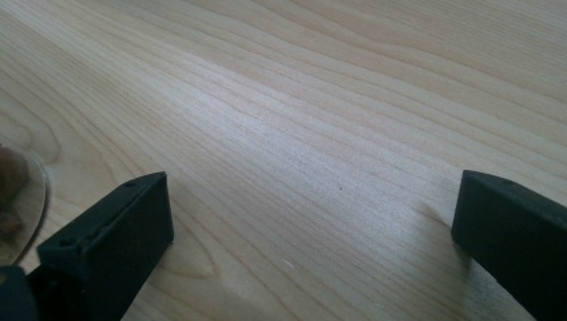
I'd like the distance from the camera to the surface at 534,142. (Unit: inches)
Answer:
4.4 inches.
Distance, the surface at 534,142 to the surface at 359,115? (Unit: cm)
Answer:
6.7 centimetres.
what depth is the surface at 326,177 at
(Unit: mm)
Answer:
105 millimetres.
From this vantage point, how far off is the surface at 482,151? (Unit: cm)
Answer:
10.9 centimetres.
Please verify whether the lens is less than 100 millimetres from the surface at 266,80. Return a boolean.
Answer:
False
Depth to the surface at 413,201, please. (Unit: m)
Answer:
0.101 metres.
